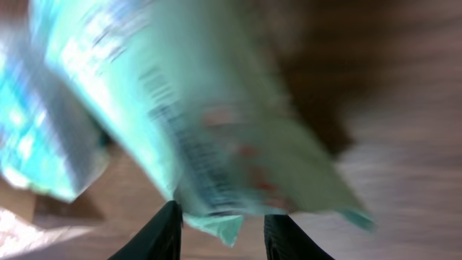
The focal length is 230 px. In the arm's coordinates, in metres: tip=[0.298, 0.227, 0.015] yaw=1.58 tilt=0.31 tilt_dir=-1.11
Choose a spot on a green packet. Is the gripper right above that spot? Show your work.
Green packet: at (162, 67)
Where the gripper would land: (242, 176)
Gap right in the picture ≈ -0.021 m
Gap up in the picture ≈ 0.057 m
Picture right, in the arm's axes = (cos(yaw), sin(yaw)) = (cos(1.58), sin(1.58)) = (-0.009, 1.000)
Picture up, in the arm's axes = (-sin(yaw), cos(yaw)) = (-1.000, -0.009)
Move = gap right · picture right + gap up · picture up = -0.021 · (-0.009, 1.000) + 0.057 · (-1.000, -0.009) = (-0.057, -0.022) m
Goal = tip + move = (0.298, 0.227) + (-0.057, -0.022) = (0.241, 0.205) m
Length of the move = √((-0.057)² + (-0.022)²) = 0.061 m
Lined up (within 0.02 m)? 0.061 ≥ 0.02, so no
